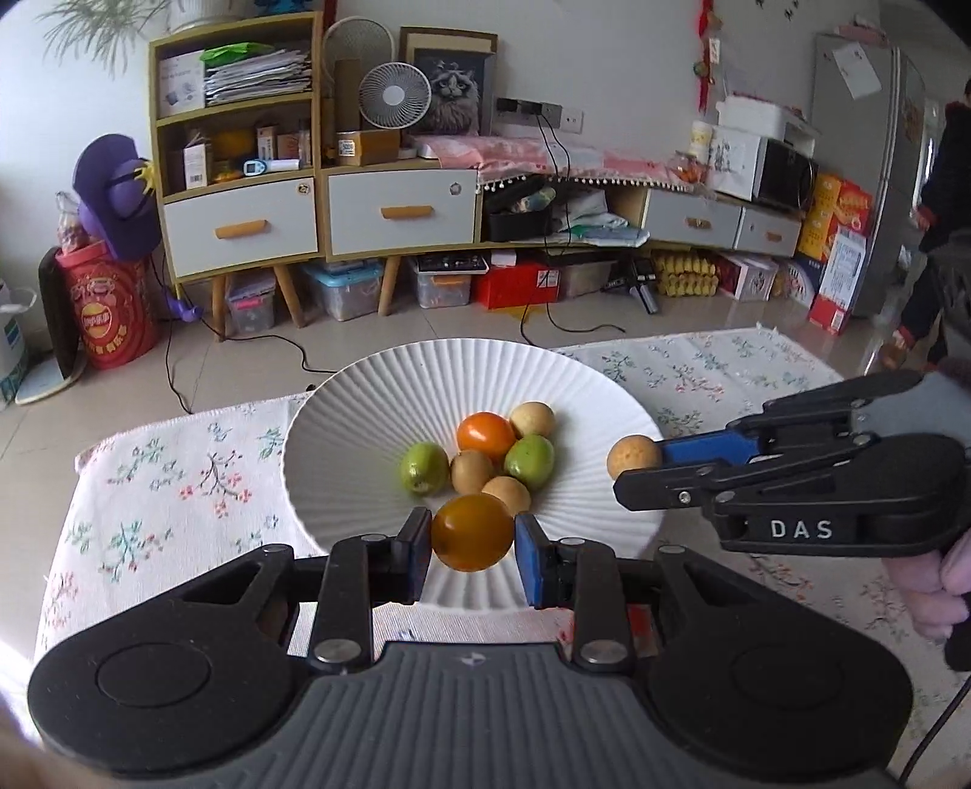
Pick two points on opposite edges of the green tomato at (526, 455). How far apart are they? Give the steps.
Physical size ≈ 2.6 cm
Endpoints: (513, 446), (551, 473)
Size in pixels = sqrt((551 - 513)^2 + (473 - 446)^2) = 47 px
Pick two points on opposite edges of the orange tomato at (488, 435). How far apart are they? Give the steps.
Physical size ≈ 3.3 cm
Endpoints: (459, 425), (513, 444)
Size in pixels = sqrt((513 - 459)^2 + (444 - 425)^2) = 57 px
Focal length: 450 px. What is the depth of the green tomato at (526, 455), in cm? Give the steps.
Distance from the camera = focal length * physical size / size in pixels = 450 * 2.6 / 47 = 24.9 cm
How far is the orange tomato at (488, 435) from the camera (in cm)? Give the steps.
Distance from the camera = focal length * physical size / size in pixels = 450 * 3.3 / 57 = 26.1 cm
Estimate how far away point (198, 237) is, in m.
0.824
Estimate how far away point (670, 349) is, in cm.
42.0
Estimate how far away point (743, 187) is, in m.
1.257
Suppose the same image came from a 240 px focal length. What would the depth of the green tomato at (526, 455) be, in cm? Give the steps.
Distance from the camera = focal length * physical size / size in pixels = 240 * 2.6 / 47 = 13.3 cm
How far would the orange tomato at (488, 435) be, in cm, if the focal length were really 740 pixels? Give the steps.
Distance from the camera = focal length * physical size / size in pixels = 740 * 3.3 / 57 = 42.8 cm
